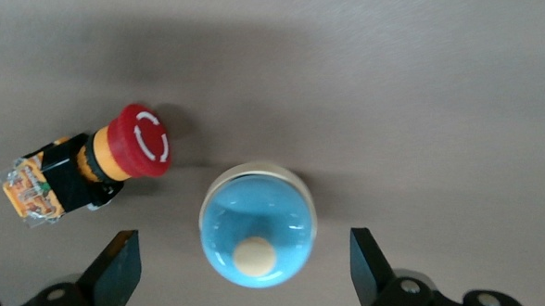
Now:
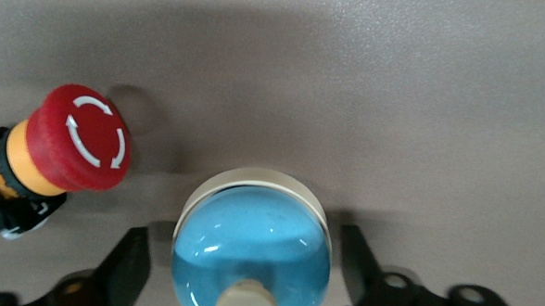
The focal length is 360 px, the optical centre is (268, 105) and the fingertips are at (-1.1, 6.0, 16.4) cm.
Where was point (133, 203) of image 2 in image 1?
[171, 188]
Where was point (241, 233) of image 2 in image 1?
[251, 208]
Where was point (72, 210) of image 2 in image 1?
[127, 193]
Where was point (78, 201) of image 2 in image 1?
[131, 187]
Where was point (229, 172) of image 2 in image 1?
[241, 166]
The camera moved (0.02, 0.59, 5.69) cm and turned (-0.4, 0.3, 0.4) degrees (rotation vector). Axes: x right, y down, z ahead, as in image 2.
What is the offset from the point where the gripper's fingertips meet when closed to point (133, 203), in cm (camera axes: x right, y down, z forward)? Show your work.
Match in image 1: (171, 188)
Lens distortion: small
With the camera's turn undone = (171, 188) rotated by (0.4, -0.3, -0.4) degrees = (170, 186)
Disparity in x = 170 − 133 = 37 px
Pixels from centre = 170 − 268 = -98 px
Depth = (focal length × move right − pixels from centre × move ahead) ÷ disparity = (360 × 0.02 − (-98) × 5.69) ÷ 37 = (7.2 − (-557.62)) ÷ 37 = 564.82 ÷ 37 = 15.3 cm
Right of the camera = (x − centre x) × depth ÷ focal length = (133 − 268) × 15.3 ÷ 360 = -5.7 cm
Down from the camera = (y − centre y) × depth ÷ focal length = (203 − 105) × 15.3 ÷ 360 = 4.2 cm
From the fingertips = (right, down, depth) − fingertips = (-5.7, 4.2, 15.3) − (-1.1, 6.0, 16.4) = (-4.6, -1.8, -1.1) cm
Between the fingers? no
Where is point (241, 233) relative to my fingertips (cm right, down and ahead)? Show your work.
Match in image 1: (251, 208)
Lens distortion: small
With the camera's turn undone = (251, 208) rotated by (0.4, -0.3, -0.4) degrees = (250, 205)
Disparity in y = 205 − 233 = -28 px
Pixels from centre = 205 − 105 = 100 px
Depth = (focal length × move down − pixels from centre × move ahead) ÷ disparity = (360 × 0.59 − 100 × 5.69) ÷ (-28) = (212.4 − 569) ÷ (-28) = -356.6 ÷ (-28) = 12.7 cm
Right of the camera = (x − centre x) × depth ÷ focal length = (241 − 268) × 12.7 ÷ 360 = -1.0 cm
Down from the camera = (y − centre y) × depth ÷ focal length = (233 − 105) × 12.7 ÷ 360 = 4.5 cm
From the fingertips = (right, down, depth) − fingertips = (-1.0, 4.5, 12.7) − (-1.1, 6.0, 16.4) = (0.1, -1.5, -3.7) cm
Between the fingers? maybe
